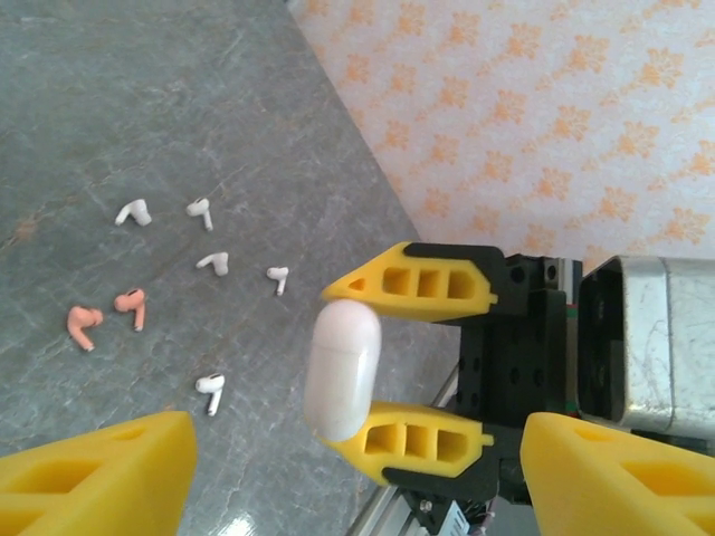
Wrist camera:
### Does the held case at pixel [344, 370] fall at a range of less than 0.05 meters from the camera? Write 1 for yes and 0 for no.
0

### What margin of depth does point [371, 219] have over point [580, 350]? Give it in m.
0.525 meters

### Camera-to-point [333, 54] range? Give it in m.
0.809 meters

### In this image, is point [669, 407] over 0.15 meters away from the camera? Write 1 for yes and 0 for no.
0

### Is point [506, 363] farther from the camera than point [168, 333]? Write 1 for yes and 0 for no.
0

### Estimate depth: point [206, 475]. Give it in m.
0.338 meters

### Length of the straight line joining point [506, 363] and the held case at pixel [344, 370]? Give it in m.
0.086 meters

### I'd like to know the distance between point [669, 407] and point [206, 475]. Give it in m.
0.330 meters

